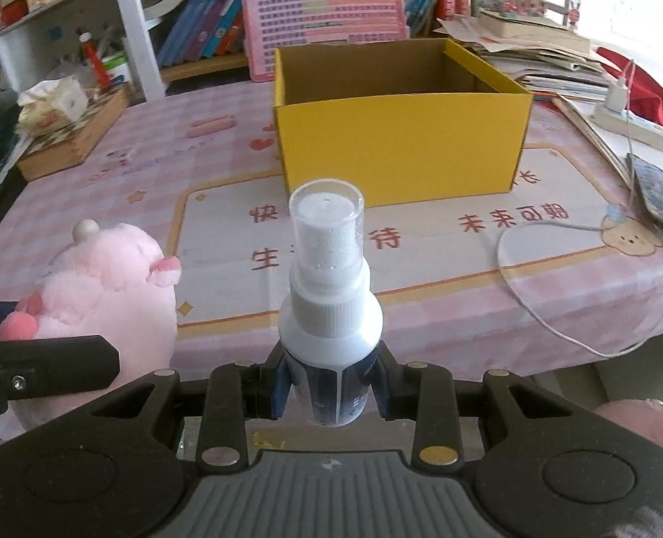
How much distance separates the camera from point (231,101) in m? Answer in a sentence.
In this image, the depth of point (231,101) is roughly 0.587 metres.
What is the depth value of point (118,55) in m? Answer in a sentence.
Seen from the camera, point (118,55) lies at a depth of 0.634 metres.
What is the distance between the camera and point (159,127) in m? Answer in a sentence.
Point (159,127) appears at a camera distance of 0.548 metres.
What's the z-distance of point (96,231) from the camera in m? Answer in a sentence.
The camera's distance to point (96,231) comes out to 0.136 metres.
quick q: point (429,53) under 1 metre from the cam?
Yes.
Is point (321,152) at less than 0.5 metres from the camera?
Yes.
